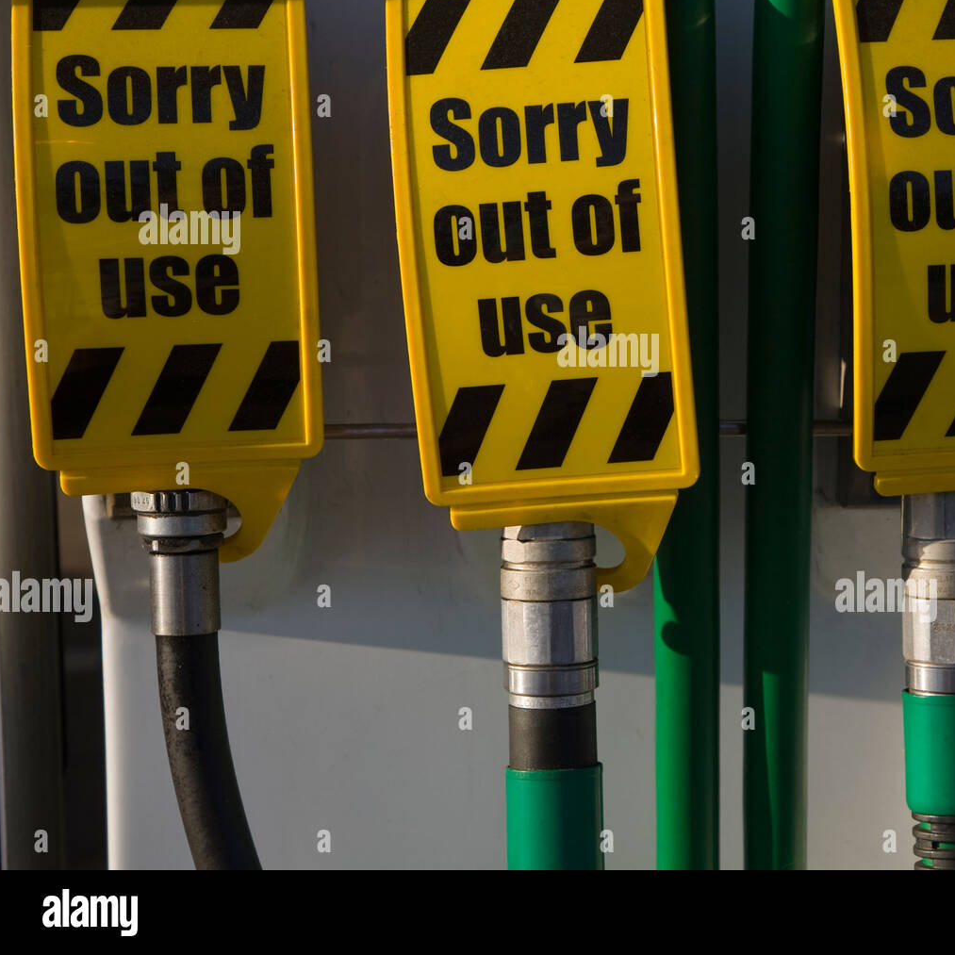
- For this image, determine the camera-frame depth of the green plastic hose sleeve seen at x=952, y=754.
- 74.1 centimeters
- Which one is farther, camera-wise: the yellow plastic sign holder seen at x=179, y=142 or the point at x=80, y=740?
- the point at x=80, y=740
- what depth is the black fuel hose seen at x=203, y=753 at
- 73.9 centimeters
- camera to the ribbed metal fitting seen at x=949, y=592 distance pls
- 74.3 centimeters
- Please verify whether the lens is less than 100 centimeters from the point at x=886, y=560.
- yes
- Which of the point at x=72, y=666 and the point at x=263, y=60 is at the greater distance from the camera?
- the point at x=72, y=666
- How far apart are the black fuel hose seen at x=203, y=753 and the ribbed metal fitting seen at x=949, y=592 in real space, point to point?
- 31.6 centimeters
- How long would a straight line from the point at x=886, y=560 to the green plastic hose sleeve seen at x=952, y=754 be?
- 11.2 centimeters
